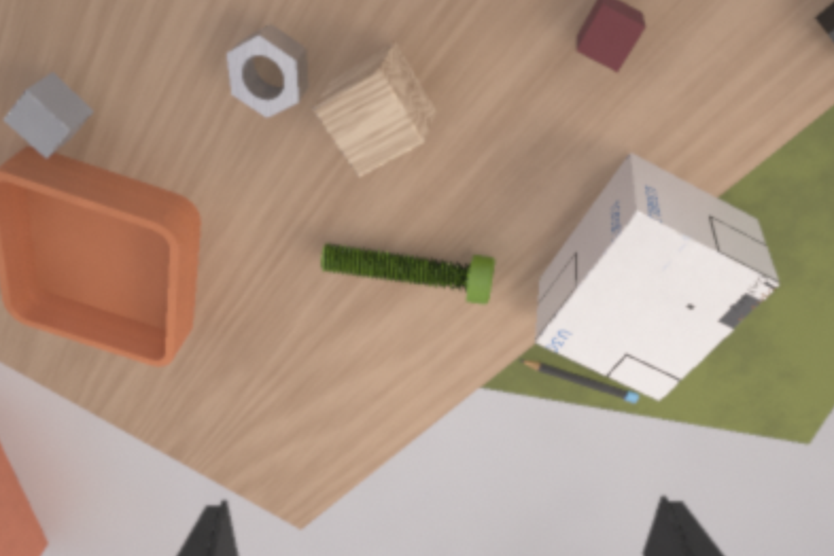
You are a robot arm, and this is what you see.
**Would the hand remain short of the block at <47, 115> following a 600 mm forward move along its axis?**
Nope

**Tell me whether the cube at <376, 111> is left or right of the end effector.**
left

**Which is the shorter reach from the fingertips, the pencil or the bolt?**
bolt

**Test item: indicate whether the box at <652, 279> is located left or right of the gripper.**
right

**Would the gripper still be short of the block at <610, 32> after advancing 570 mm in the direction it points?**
Nope

